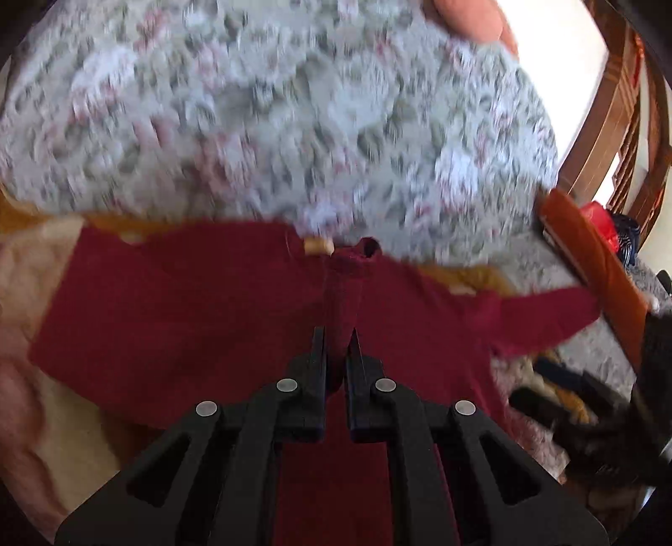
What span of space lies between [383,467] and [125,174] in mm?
403

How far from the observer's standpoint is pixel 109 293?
5.61 inches

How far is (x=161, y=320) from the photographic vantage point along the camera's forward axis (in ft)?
0.546

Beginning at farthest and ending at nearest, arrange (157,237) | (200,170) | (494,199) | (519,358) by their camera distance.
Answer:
(494,199) → (519,358) → (200,170) → (157,237)

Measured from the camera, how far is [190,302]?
19.5cm

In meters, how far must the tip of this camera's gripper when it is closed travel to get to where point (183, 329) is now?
0.122

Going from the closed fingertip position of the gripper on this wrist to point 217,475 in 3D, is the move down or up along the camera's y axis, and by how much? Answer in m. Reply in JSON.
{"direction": "down", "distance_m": 0.021}

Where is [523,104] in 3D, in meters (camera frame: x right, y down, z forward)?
(0.430, -0.382, 0.364)

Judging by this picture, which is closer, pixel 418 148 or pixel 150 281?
pixel 150 281

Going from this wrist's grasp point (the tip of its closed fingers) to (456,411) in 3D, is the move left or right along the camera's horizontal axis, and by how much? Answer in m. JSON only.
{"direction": "right", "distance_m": 0.037}

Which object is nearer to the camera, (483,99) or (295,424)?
(295,424)

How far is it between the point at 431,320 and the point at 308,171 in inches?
9.54

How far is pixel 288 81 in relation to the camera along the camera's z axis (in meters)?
0.264

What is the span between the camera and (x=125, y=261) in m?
0.175

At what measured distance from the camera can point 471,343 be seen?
28.3 centimetres

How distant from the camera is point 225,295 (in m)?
0.219

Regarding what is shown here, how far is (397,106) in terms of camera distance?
0.327 metres

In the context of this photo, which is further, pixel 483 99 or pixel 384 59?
pixel 483 99

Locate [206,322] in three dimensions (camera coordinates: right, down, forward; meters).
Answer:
(-0.101, 0.039, 0.189)

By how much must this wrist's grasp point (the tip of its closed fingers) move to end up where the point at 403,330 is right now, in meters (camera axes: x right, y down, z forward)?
(0.077, 0.027, 0.140)

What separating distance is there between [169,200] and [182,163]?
49mm

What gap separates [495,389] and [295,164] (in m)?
0.366

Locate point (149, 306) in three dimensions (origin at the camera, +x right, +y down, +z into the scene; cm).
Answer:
(-14.6, 2.5, 16.7)

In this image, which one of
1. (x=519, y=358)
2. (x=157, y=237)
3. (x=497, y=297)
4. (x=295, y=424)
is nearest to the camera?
(x=295, y=424)

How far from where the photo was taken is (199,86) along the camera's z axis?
22.6cm

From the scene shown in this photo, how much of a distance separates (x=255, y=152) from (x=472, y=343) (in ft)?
1.171

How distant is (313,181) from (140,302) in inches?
9.67
